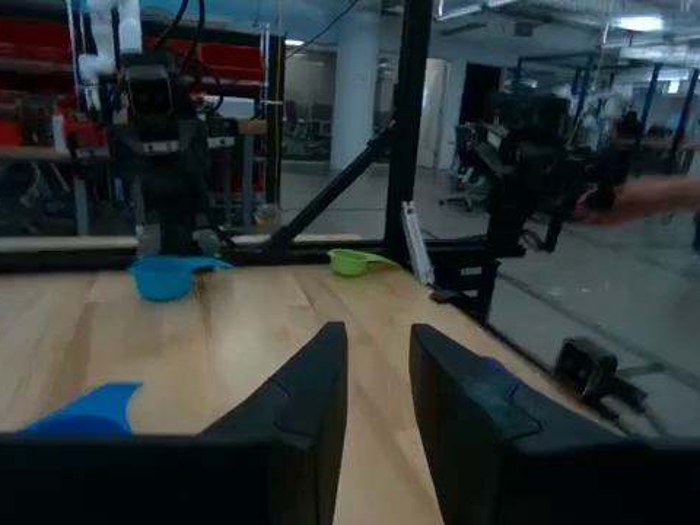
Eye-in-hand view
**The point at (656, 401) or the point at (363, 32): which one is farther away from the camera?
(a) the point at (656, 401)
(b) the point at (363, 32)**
(b)

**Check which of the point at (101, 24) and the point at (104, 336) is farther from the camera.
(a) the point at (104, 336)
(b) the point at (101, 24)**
(b)

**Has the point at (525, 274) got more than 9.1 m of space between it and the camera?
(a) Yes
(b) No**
(b)

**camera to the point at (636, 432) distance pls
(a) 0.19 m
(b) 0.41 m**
(b)

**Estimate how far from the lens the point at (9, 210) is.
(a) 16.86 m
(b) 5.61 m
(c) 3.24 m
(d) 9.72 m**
(c)

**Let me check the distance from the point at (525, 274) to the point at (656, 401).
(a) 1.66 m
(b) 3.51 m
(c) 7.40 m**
(a)

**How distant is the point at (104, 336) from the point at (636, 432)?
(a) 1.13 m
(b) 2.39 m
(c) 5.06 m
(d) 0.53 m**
(d)

